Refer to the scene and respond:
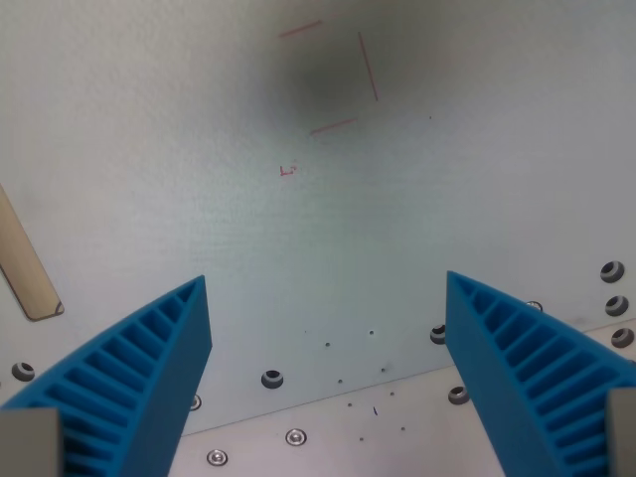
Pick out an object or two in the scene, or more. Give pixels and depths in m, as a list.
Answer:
- light wooden strip [25,263]: 0.357 m

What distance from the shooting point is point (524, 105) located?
0.326m

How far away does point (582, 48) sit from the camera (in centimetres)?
31.5

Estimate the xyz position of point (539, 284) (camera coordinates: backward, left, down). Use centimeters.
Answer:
(-37.0, -13.4, 2.0)

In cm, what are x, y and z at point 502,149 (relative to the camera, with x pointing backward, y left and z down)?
(-33.6, -10.1, -5.7)

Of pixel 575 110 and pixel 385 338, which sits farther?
pixel 385 338

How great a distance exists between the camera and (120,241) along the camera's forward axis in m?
0.354

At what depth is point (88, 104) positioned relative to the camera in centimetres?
32.1

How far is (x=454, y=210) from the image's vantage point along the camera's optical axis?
350 mm

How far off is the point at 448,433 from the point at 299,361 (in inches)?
4.64

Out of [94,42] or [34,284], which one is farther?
[34,284]

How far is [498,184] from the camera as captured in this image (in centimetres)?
34.4

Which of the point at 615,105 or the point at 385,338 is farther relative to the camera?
the point at 385,338

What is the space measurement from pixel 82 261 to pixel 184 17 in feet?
0.500

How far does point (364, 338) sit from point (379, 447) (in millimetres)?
89

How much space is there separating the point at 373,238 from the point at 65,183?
0.581 ft

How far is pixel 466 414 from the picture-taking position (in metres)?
0.410

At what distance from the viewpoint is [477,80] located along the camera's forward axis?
1.051ft
